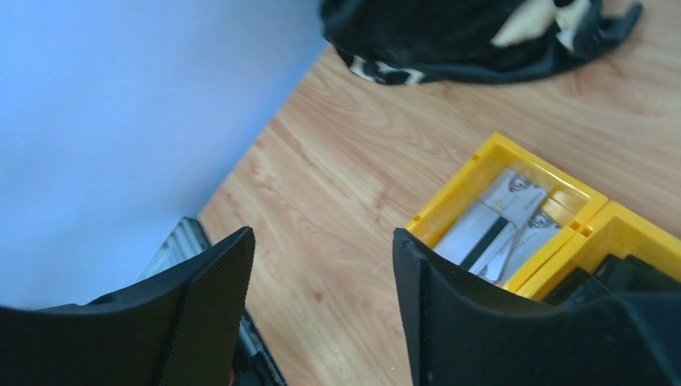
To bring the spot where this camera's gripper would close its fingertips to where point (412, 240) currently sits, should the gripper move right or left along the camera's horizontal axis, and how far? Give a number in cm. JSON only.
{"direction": "right", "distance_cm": 3.3}

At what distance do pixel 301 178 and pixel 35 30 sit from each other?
16.27 inches

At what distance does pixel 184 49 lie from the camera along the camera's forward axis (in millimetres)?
565

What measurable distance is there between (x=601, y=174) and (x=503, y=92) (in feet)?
0.505

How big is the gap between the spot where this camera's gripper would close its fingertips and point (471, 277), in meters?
0.072

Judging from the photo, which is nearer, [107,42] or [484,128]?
[484,128]

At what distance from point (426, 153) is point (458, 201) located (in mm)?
113

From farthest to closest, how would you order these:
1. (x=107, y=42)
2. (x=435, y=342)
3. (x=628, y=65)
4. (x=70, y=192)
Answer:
(x=70, y=192)
(x=107, y=42)
(x=628, y=65)
(x=435, y=342)

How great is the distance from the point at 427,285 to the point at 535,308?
0.096 ft

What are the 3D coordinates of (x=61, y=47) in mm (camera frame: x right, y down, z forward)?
(-385, -199, 477)

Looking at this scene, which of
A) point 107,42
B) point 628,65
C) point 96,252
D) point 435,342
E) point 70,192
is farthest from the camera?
point 96,252

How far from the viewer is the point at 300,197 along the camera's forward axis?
0.584 metres

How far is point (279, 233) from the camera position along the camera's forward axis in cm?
58.3

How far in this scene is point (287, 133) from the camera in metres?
0.654

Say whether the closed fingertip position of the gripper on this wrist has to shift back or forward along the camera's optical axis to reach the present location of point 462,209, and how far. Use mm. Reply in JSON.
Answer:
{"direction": "forward", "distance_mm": 257}

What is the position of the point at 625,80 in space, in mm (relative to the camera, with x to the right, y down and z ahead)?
(318, -122, 378)

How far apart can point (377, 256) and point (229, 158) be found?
411mm

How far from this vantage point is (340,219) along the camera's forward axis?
525mm

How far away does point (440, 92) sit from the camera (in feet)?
1.647

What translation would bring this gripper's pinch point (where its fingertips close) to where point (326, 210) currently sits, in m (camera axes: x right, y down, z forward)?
(-0.011, 0.011, 0.396)

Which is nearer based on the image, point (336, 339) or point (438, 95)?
point (336, 339)

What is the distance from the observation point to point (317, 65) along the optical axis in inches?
26.47

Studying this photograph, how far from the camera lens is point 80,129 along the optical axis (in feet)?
1.785

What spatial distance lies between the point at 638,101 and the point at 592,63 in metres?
0.069

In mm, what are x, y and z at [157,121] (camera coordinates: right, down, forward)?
(-316, -123, 605)

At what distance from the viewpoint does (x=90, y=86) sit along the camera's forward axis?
520 millimetres

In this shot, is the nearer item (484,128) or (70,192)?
(484,128)
